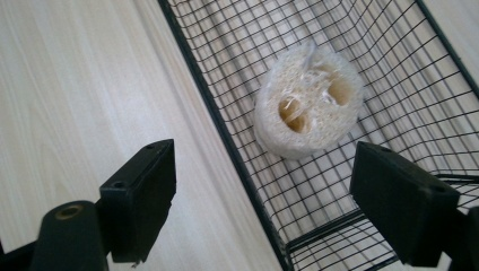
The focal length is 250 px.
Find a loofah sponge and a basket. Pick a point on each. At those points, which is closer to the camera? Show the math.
Loofah sponge: pixel (310, 94), depth ≈ 14.2 cm
Basket: pixel (419, 114), depth ≈ 21.3 cm
Comparison: 14.2 < 21.3
Closer to the camera: loofah sponge
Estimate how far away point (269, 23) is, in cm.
23.5
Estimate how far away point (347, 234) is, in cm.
20.8
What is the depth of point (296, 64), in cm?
14.0
